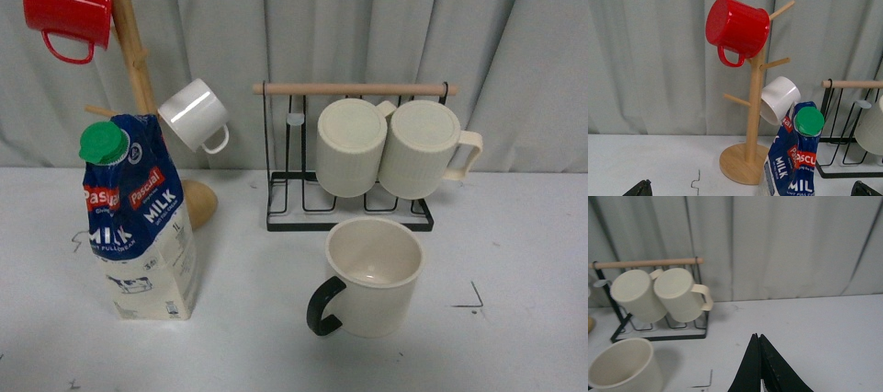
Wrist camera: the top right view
Euclidean distance to the milk at pixel <792, 176> from fingertips: 19 centimetres
